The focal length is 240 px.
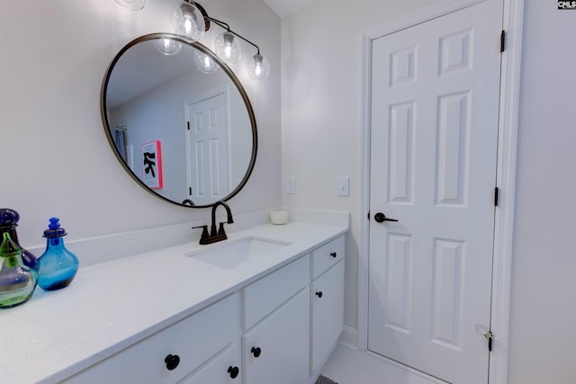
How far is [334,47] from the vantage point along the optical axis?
1.64 metres

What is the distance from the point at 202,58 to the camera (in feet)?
4.40

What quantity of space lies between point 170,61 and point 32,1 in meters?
0.49

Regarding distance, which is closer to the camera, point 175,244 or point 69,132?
point 69,132

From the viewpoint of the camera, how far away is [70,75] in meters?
0.90

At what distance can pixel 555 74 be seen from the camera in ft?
3.51

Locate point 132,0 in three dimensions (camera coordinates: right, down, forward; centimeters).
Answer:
(-63, -78, 96)

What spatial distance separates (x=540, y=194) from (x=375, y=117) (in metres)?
0.89

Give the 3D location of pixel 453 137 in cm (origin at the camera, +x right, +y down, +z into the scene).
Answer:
(90, -30, 129)

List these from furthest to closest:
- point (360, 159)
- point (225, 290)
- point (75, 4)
point (360, 159) > point (75, 4) > point (225, 290)

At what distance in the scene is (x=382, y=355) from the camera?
1.57 m

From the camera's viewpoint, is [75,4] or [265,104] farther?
[265,104]

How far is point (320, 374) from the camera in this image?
4.74 feet

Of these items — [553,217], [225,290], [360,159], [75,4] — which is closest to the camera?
[225,290]

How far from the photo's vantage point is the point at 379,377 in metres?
1.43

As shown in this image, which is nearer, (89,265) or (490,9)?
(89,265)

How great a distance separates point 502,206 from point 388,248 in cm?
62

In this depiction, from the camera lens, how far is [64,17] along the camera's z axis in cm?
88

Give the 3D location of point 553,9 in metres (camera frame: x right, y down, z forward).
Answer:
(1.19, -0.82, 1.06)

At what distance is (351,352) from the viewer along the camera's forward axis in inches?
64.4

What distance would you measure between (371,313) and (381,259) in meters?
0.39

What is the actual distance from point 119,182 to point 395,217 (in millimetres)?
1493

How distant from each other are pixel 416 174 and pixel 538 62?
703mm
